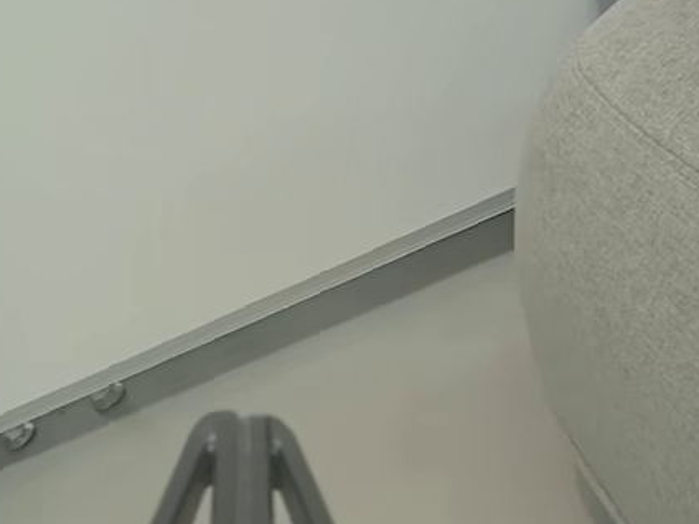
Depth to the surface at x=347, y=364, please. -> 759 mm
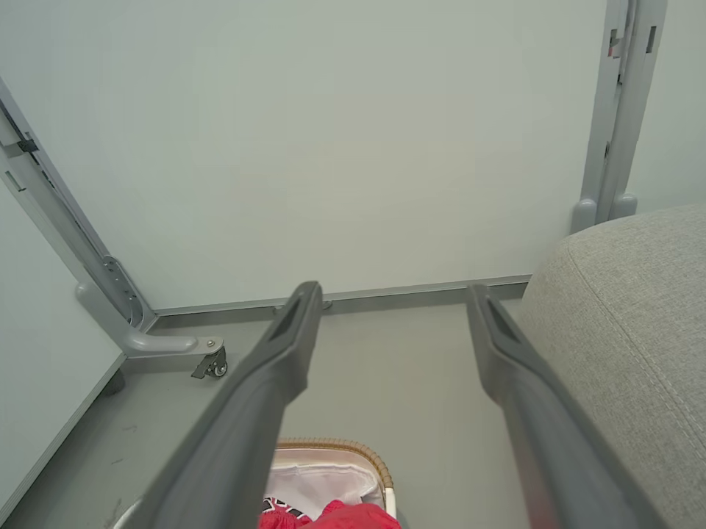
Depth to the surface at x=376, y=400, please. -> 646 mm
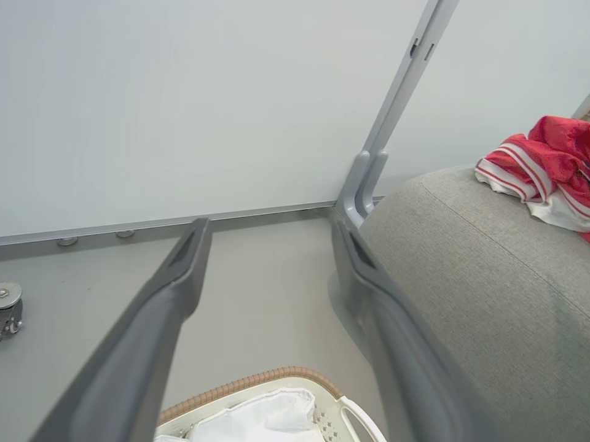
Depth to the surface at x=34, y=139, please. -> 390 mm
